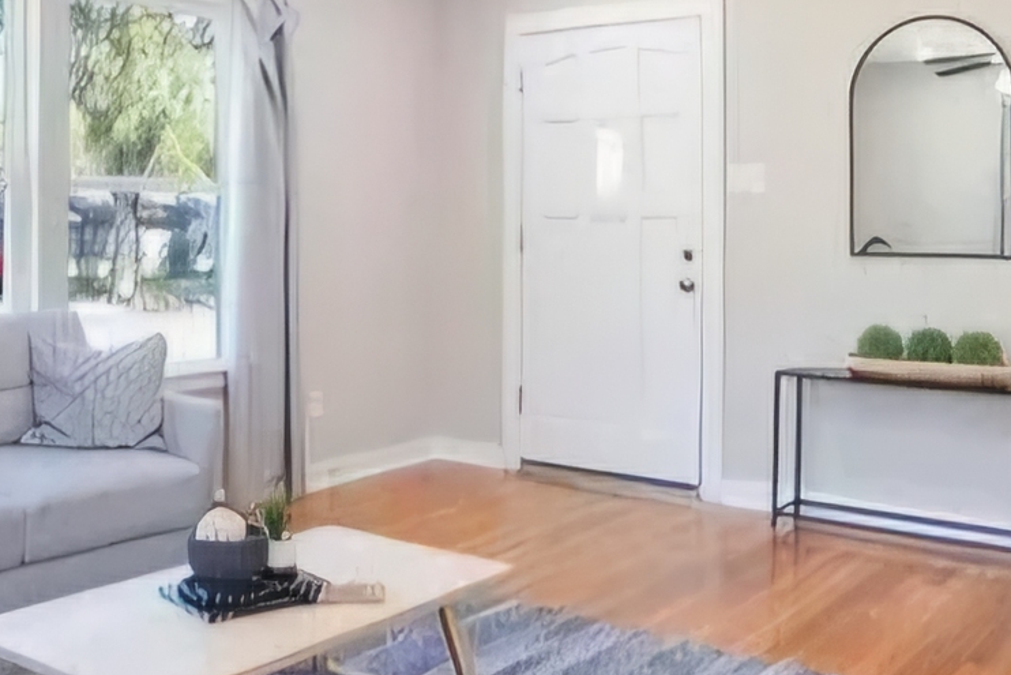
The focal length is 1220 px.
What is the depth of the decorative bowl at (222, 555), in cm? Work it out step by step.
Edges: (187, 558), (268, 554)
Actual span ≈ 16.9 cm
Apparent span = sqrt((268 - 187)^2 + (558 - 554)^2) = 81 px
Distance from the camera = focal length * actual span / apparent span = 1220 * 16.9 / 81 = 254.5 cm
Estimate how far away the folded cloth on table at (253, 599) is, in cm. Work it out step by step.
Edges: (161, 596), (328, 584)
Actual span ≈ 34.8 cm
Apparent span = sqrt((328 - 161)^2 + (596 - 584)^2) = 167 px
Distance from the camera = focal length * actual span / apparent span = 1220 * 34.8 / 167 = 254.2 cm
